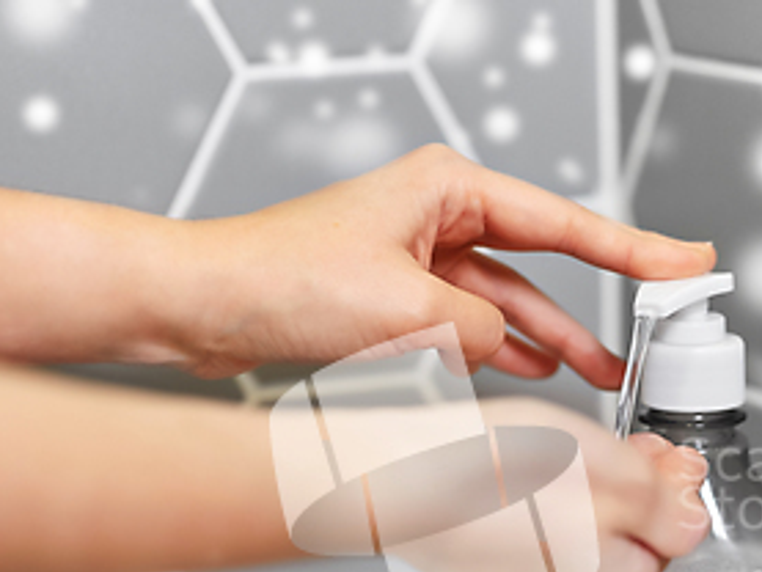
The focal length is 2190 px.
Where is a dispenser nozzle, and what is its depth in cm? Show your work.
Pixel: (678, 295)
Edge pixels: (634, 306), (730, 279)
Apparent size = √((730 − 634)² + (306 − 279)²) = 100 px
True size ≈ 2.7 cm
Distance from the camera = focal length × true size / apparent size = 2190 × 2.7 / 100 = 59.1 cm
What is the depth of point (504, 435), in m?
0.534
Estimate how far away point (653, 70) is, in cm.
73.6
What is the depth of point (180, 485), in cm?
51.4
